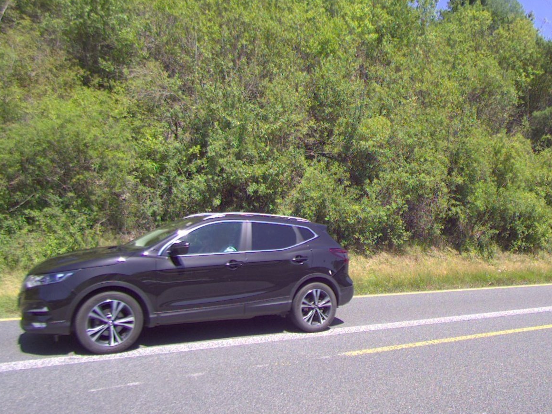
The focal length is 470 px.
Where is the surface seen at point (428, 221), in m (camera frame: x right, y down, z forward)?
(5.54, 0.50, 16.53)

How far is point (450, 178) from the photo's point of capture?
16.6 m

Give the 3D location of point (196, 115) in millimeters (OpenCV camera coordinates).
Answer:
(-2189, -2461, 13686)

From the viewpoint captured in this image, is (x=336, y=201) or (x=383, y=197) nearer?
(x=336, y=201)

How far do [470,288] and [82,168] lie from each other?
10012mm

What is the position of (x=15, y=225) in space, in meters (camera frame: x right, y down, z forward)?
(-5.82, 0.43, 11.33)

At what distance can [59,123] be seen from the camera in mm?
11322

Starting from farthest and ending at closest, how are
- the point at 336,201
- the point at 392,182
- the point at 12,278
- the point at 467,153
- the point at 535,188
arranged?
the point at 535,188 → the point at 467,153 → the point at 392,182 → the point at 336,201 → the point at 12,278

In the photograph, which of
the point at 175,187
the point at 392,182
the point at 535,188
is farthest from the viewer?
the point at 535,188

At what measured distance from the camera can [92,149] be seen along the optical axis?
11424mm

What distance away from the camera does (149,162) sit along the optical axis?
13088 millimetres

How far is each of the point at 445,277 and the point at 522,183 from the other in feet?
32.5

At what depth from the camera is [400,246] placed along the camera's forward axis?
15.6 m

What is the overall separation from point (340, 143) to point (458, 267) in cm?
556

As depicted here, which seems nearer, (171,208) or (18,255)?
(18,255)

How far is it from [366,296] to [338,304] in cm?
46

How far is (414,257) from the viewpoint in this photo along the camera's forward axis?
14934mm

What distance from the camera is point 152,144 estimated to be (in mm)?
12544

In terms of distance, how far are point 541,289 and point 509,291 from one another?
1.09 m

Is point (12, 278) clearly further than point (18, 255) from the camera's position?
No

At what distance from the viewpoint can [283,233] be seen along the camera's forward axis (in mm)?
7564

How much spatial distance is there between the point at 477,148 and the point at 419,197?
2611mm

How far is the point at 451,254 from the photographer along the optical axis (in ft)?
51.5
